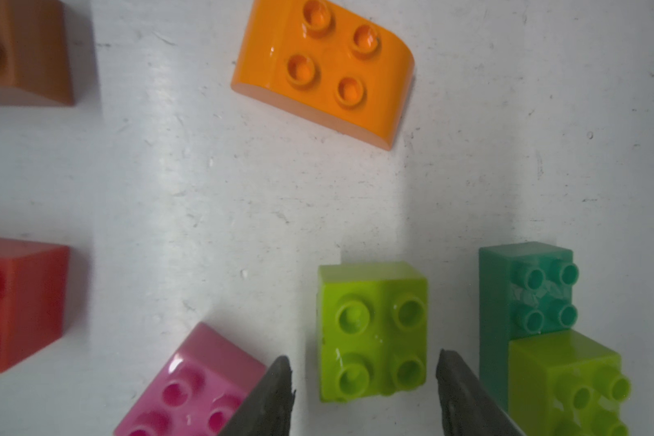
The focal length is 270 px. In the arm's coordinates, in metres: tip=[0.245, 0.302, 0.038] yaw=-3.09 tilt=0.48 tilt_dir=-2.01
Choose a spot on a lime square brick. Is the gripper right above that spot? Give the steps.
Lime square brick: pixel (374, 326)
Spot straight below the gripper: (354, 364)
Offset right in the picture ≈ 0.003 m
Offset up in the picture ≈ 0.017 m
Picture right, in the arm's axes = (cos(yaw), sin(yaw)) = (cos(-3.09), sin(-3.09)) = (-0.999, -0.052)
Picture up, in the arm's axes = (-sin(yaw), cos(yaw)) = (0.052, -0.999)
Move = offset right * picture right + offset up * picture up = 0.003 * (-0.999, -0.052) + 0.017 * (0.052, -0.999) = (-0.002, -0.017) m
Target = tip + move = (0.245, 0.302) + (-0.002, -0.017) = (0.243, 0.285) m
Length of the move = sqrt((-0.002)^2 + (-0.017)^2) = 0.017 m
Lined up (within 0.02 m)? 0.017 < 0.02, so yes
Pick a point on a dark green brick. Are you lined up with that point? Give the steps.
Dark green brick: pixel (531, 289)
Spot straight below the gripper: (354, 364)
Offset right in the picture ≈ 0.071 m
Offset up in the picture ≈ 0.020 m
Picture right, in the arm's axes = (cos(yaw), sin(yaw)) = (cos(-3.09), sin(-3.09)) = (-0.999, -0.052)
Picture up, in the arm's axes = (-sin(yaw), cos(yaw)) = (0.052, -0.999)
Move = offset right * picture right + offset up * picture up = 0.071 * (-0.999, -0.052) + 0.020 * (0.052, -0.999) = (-0.070, -0.024) m
Target = tip + move = (0.245, 0.302) + (-0.070, -0.024) = (0.175, 0.278) m
Length of the move = sqrt((-0.070)^2 + (-0.024)^2) = 0.074 m
Lined up (within 0.02 m)? 0.074 >= 0.02, so no
